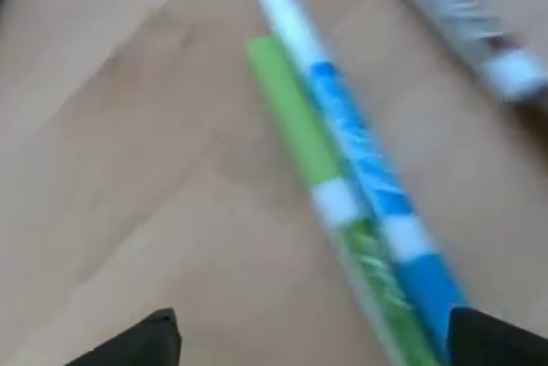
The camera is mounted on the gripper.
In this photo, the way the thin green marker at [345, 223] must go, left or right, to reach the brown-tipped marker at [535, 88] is right.
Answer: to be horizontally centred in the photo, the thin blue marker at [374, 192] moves left.
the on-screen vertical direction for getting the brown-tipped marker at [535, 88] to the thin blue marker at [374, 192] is down
